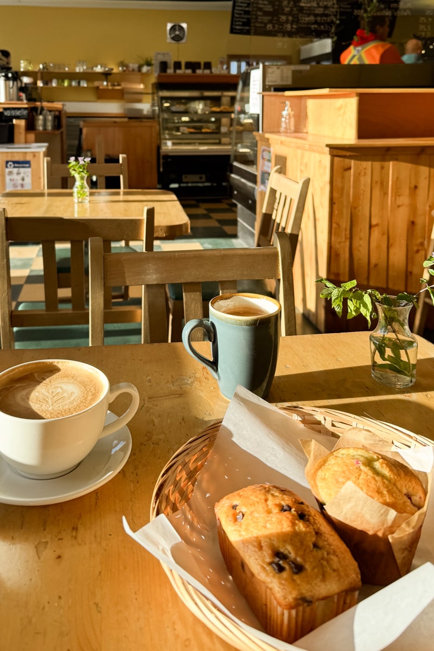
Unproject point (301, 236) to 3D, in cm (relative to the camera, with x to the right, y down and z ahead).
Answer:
(53, -56, 372)

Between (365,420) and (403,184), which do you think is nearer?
(365,420)

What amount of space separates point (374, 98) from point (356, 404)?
2817 mm

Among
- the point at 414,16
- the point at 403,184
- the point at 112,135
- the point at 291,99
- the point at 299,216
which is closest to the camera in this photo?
the point at 299,216

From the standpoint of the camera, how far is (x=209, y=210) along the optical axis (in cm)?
787

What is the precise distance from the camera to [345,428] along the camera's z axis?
0.73 m

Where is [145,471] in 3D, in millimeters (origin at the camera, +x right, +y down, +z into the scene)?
(-87, 177, 723)

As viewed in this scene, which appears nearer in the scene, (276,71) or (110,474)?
(110,474)

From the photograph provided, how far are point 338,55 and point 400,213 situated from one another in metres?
3.53

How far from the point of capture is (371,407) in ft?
2.86

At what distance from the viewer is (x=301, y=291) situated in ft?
12.5

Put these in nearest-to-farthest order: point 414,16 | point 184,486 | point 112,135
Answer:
point 184,486 < point 414,16 < point 112,135

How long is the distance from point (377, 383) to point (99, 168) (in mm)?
2996

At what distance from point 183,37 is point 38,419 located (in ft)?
38.7

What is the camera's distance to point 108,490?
2.24ft

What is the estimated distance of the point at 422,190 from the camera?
3.11 metres

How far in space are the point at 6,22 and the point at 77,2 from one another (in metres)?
1.46

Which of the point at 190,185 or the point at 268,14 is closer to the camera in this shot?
the point at 268,14

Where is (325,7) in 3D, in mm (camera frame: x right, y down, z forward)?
(1068, -3118, 5848)

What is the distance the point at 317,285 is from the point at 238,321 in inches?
105

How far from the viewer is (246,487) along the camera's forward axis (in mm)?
599

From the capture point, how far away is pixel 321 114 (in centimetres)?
381

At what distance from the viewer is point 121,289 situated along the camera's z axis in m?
3.96
